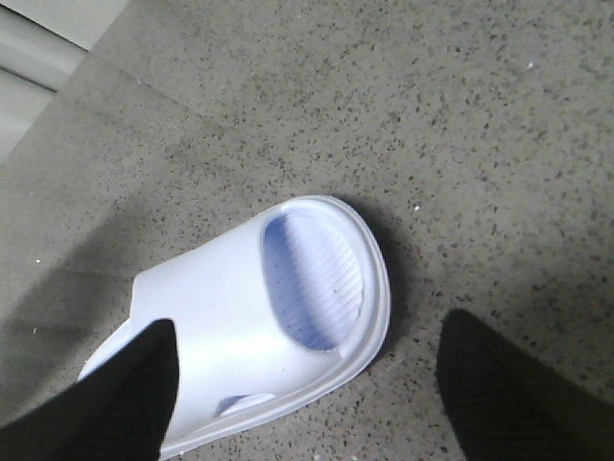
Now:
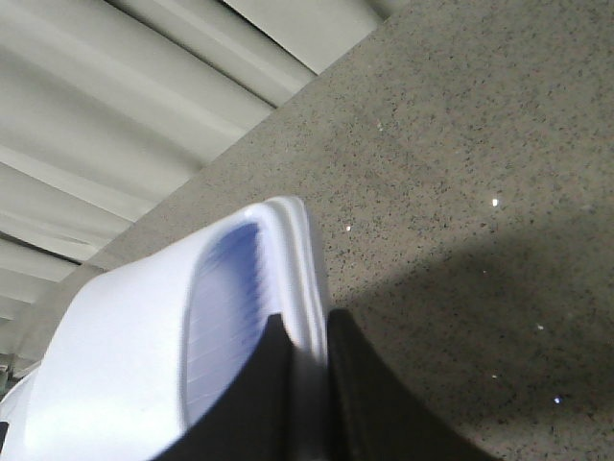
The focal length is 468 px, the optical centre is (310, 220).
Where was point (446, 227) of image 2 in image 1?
[190, 146]
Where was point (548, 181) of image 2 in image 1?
[252, 83]
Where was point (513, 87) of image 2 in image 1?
[226, 17]
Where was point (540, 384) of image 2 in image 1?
hidden
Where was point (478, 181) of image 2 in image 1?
[208, 101]
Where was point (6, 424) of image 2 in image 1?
out of view
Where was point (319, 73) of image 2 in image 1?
[88, 49]
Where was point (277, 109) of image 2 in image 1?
[56, 92]
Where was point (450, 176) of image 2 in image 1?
[189, 103]
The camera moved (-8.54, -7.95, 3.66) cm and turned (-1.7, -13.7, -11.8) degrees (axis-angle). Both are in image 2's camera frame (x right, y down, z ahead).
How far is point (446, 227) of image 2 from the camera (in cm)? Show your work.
Match in image 1: (190, 146)
Lens distortion: small
Without the rotation = (190, 146) rotated by (1.7, 13.7, 11.8) degrees = (322, 123)
Disparity in x = 322 - 446 = -124 px
Pixels from centre = 322 - 310 = 12 px
Depth = (focal length * move right - pixels from centre * move ahead) / disparity = (468 * (-8.54) - 12 * 3.66) / (-124) = (-3996.72 - 43.92) / (-124) = -4040.64 / (-124) = 32.6 cm
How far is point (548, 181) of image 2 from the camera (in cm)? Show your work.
Match in image 1: (252, 83)
Lens distortion: small
Without the rotation = (252, 83) rotated by (1.7, 13.7, 11.8) degrees = (395, 69)
Disparity in x = 395 - 548 = -153 px
Pixels from centre = 395 - 310 = 85 px
Depth = (focal length * move right - pixels from centre * move ahead) / disparity = (468 * (-8.54) - 85 * 3.66) / (-153) = (-3996.72 - 311.1) / (-153) = -4307.82 / (-153) = 28.2 cm
